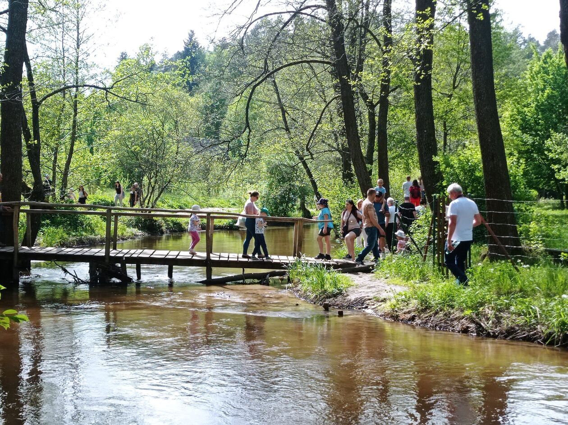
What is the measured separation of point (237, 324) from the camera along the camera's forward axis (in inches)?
404

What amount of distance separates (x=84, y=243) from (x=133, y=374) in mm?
16936

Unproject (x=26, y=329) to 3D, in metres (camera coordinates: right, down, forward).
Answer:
(-4.27, 1.93, 9.62)

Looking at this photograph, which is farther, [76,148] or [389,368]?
[76,148]

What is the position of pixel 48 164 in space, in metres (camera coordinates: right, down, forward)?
(-10.26, -2.09, 25.22)

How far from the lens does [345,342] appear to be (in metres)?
8.83

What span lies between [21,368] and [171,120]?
27.2 m

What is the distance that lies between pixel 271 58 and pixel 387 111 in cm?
646

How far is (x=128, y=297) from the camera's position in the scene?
13.1 m

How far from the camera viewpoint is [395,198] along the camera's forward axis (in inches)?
1117

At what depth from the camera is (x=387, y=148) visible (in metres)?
21.2

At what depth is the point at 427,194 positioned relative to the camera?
46.5ft

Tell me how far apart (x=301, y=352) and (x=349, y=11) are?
11.4 meters

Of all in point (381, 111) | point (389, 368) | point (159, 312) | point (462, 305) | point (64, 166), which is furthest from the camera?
point (64, 166)

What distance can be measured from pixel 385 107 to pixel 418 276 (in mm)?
10326

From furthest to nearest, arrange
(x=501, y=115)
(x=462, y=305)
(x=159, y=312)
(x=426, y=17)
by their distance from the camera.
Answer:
1. (x=501, y=115)
2. (x=426, y=17)
3. (x=159, y=312)
4. (x=462, y=305)

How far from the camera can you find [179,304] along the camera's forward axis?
39.7 ft

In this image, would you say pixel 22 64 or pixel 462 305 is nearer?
pixel 462 305

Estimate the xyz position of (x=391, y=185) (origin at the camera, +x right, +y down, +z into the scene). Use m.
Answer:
(6.36, -1.58, 34.16)

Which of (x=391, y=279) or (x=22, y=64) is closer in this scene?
(x=391, y=279)

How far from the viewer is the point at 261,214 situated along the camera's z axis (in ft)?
49.7

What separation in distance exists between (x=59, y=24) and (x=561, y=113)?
31088 millimetres

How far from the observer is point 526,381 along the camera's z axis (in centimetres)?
683
